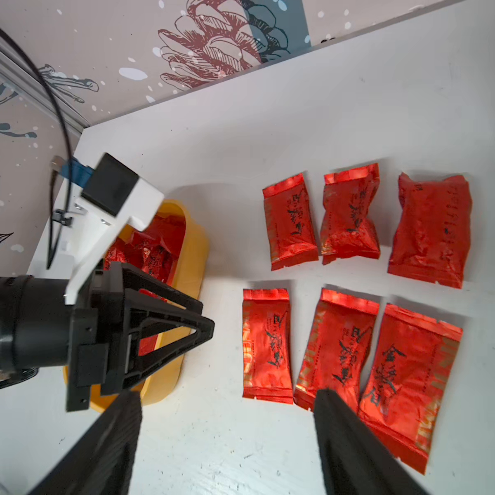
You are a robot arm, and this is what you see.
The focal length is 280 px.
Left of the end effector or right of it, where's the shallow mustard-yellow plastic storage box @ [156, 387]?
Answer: From what I can see, left.
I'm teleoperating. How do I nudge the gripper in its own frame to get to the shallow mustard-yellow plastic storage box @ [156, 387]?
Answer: It's 0.075m left, 0.175m down and 0.141m forward.
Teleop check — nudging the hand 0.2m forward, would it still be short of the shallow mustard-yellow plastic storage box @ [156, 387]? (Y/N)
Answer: N.
